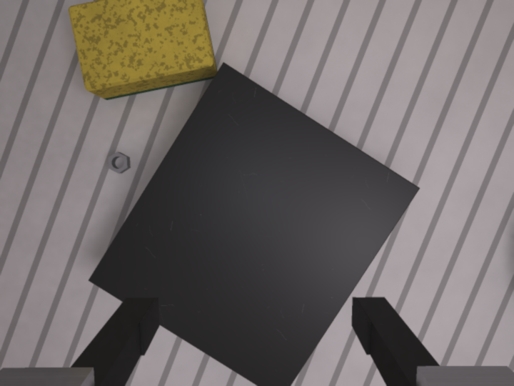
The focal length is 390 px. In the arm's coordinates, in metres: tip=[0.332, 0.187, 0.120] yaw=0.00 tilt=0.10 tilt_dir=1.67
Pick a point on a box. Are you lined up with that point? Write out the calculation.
Box: at (254, 230)
Going straight down, the gripper lands at: (257, 237)
Offset right in the image ≈ -0.002 m
Offset up in the image ≈ 0.005 m
Image right, in the arm's axes = (cos(yaw), sin(yaw)) = (cos(0.00), sin(0.00)) = (1.000, 0.000)
Image up, in the arm's axes = (-sin(yaw), cos(yaw)) = (0.000, 1.000)
Move = offset right × image right + offset up × image up = -0.002 × (1.000, 0.000) + 0.005 × (0.000, 1.000) = (-0.002, 0.005) m
Target = tip + move = (0.332, 0.187) + (-0.002, 0.005) = (0.330, 0.192) m
Length of the move = √((-0.002)² + 0.005²) = 0.005 m
Lined up (within 0.02 m)? 0.005 < 0.02, so yes
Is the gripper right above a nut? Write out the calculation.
Nut: at (113, 162)
Going straight down, the gripper lands at: (257, 237)
Offset right in the image ≈ -0.125 m
Offset up in the image ≈ 0.058 m
Image right, in the arm's axes = (cos(yaw), sin(yaw)) = (cos(0.00), sin(0.00)) = (1.000, 0.000)
Image up, in the arm's axes = (-sin(yaw), cos(yaw)) = (0.000, 1.000)
Move = offset right × image right + offset up × image up = -0.125 × (1.000, 0.000) + 0.058 × (0.000, 1.000) = (-0.125, 0.058) m
Target = tip + move = (0.332, 0.187) + (-0.125, 0.058) = (0.207, 0.245) m
Length of the move = √((-0.125)² + 0.058²) = 0.138 m
Lined up (within 0.02 m)? 0.138 ≥ 0.02, so no
